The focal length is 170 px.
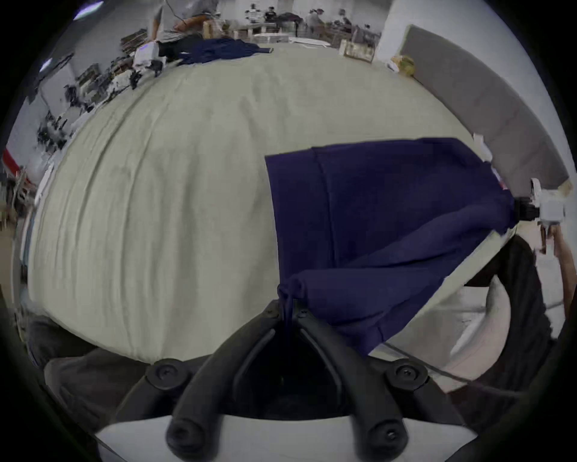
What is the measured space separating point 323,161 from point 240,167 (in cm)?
9.1

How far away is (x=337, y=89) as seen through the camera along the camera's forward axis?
27.0 centimetres

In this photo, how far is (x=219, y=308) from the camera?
0.129 meters

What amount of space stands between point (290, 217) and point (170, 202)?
0.436 ft

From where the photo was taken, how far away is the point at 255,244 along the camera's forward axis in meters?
0.149

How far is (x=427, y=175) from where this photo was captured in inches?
6.54

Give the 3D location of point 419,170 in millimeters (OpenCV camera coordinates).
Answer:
(168, -79, 169)

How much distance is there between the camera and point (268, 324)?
0.271ft

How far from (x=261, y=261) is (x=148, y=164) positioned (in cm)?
21.0

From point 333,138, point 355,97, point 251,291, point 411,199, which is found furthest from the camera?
point 355,97

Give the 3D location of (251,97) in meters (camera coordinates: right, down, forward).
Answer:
(-0.064, -0.231, 0.232)

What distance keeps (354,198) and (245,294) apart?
0.443 ft

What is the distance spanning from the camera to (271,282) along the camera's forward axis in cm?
13.9

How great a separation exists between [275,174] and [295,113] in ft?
0.429

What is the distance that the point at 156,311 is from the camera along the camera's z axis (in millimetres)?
120

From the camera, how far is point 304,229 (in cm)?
15.1

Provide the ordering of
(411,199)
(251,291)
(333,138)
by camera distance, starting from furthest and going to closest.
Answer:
1. (333,138)
2. (411,199)
3. (251,291)

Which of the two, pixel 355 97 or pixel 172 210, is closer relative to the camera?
pixel 172 210

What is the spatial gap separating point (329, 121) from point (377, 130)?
8.3 cm

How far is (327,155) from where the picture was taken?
175 millimetres

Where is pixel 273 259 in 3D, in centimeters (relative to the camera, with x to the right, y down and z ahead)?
(-1.3, 2.4, 14.6)

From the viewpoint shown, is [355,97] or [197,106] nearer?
[197,106]

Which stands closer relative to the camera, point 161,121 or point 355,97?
point 161,121
